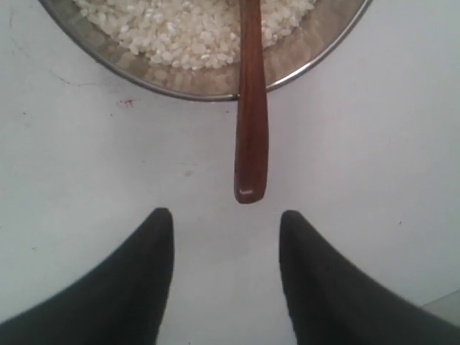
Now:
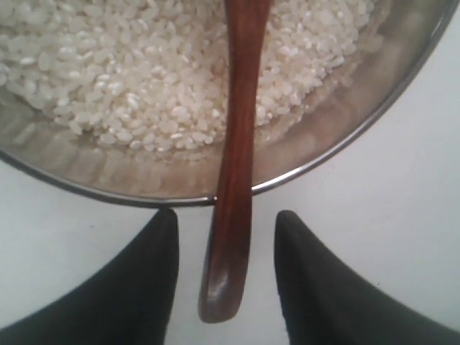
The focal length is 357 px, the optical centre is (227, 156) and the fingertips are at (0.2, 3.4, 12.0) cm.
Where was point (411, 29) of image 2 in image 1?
out of view
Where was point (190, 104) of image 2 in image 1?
[213, 29]
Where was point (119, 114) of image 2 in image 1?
[162, 38]
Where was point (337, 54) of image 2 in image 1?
out of view
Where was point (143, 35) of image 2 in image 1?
out of view
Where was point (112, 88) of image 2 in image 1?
[156, 17]
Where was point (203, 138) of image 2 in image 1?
[225, 58]
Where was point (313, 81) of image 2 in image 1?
[306, 5]
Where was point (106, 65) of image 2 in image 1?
[150, 1]
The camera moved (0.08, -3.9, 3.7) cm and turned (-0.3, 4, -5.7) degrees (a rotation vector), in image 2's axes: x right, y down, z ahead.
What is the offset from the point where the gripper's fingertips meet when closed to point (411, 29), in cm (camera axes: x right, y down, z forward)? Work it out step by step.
In image 1: out of view, so can't triangulate
Depth by eye ≈ 10.7 cm
Right of the camera = (x - centre x) × depth / focal length = (411 - 227) × 10.7 / 357 = 5.5 cm
Down from the camera = (y - centre y) × depth / focal length = (29 - 156) × 10.7 / 357 = -3.8 cm
From the fingertips = (right, down, depth) - fingertips = (5.5, -3.8, 10.7) - (0.2, 3.4, 12.0) = (5.3, -7.2, -1.3) cm
Would closing now pinch that exact spot? no
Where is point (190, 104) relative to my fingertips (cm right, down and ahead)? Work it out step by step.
In image 1: (213, 29)
Lens distortion: small
With the camera's turn undone = (213, 29) rotated by (0.3, -4, 5.7) degrees = (201, 24)
Parallax in y = 24 - 104 = -80 px
Pixels from centre = 24 - 156 = -132 px
Depth = (focal length × move down - pixels from centre × move ahead) / parallax = (357 × (-3.9) - (-132) × 3.7) / (-80) = (-1392.3 - (-488.4)) / (-80) = -903.9 / (-80) = 11.3 cm
Right of the camera = (x - centre x) × depth / focal length = (190 - 227) × 11.3 / 357 = -1.2 cm
Down from the camera = (y - centre y) × depth / focal length = (104 - 156) × 11.3 / 357 = -1.6 cm
From the fingertips = (right, down, depth) - fingertips = (-1.2, -1.6, 11.3) - (0.2, 3.4, 12.0) = (-1.4, -5.0, -0.7) cm
Would closing now pinch that exact spot? no
